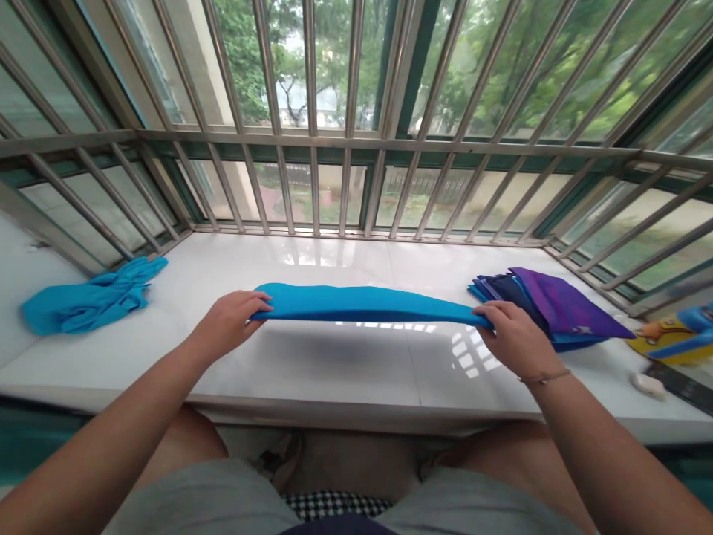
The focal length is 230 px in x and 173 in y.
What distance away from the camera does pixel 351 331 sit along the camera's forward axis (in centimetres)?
56.1

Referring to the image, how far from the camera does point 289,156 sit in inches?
26.64

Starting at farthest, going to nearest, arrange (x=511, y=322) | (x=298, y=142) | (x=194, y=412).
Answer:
(x=298, y=142) > (x=194, y=412) > (x=511, y=322)

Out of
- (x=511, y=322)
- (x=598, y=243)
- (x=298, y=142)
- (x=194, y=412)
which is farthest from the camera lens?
(x=598, y=243)

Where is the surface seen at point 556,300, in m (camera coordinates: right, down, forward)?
(0.465, 0.100, 0.581)

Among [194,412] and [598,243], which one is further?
[598,243]

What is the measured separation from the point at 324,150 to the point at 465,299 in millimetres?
909

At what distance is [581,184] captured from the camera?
81.6 centimetres

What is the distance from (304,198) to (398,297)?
5574 millimetres

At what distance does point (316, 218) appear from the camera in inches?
33.54

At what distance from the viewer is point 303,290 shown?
50.3cm

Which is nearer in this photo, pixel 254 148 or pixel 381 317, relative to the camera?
pixel 381 317

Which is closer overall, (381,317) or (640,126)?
(381,317)

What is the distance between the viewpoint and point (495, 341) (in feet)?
1.347

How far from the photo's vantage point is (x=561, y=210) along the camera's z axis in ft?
2.910

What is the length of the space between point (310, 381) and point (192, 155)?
92.6cm

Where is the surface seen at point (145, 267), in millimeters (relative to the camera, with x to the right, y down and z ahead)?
(-615, 0, 624)

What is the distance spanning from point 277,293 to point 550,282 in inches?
26.70

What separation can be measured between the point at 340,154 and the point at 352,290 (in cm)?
54.8

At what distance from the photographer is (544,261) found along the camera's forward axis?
0.933 meters

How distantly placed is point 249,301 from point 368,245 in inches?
27.21

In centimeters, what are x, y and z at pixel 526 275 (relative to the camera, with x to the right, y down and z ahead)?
(44.2, 2.5, 64.3)

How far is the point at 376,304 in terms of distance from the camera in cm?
45.8
